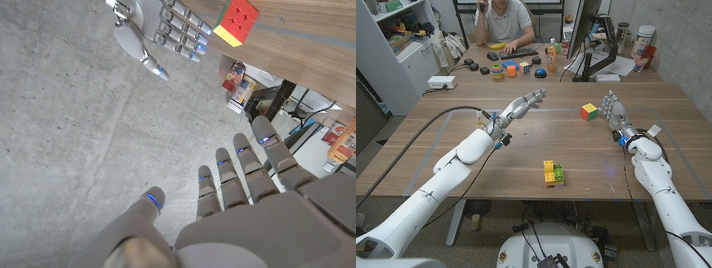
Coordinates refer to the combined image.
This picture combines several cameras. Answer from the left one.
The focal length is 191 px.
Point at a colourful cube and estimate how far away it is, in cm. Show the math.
Location: (235, 18)
Opposite edges: (222, 13), (251, 28)
Size in the image = √((251 - 222)² + (28 - 13)²) = 33 px
Physical size ≈ 5.8 cm
Distance from the camera = focal length · physical size / size in the image = 191 · 5.8 / 33 = 33.6 cm
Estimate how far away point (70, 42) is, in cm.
66.0
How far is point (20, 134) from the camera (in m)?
0.709
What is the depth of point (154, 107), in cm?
96.6
